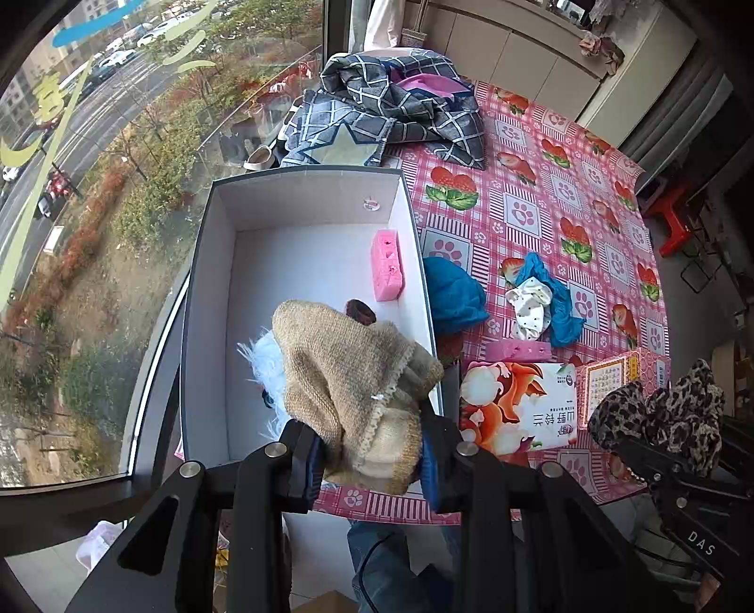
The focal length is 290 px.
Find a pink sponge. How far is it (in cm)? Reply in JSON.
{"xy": [387, 264], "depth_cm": 29.8}
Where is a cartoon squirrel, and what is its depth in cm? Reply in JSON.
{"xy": [514, 405], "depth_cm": 24.3}
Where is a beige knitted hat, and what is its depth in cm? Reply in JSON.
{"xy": [349, 377], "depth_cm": 8.6}
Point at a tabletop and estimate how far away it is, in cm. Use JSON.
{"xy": [542, 198], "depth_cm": 41.7}
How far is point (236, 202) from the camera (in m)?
0.28
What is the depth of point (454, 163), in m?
0.41
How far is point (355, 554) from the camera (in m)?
0.53
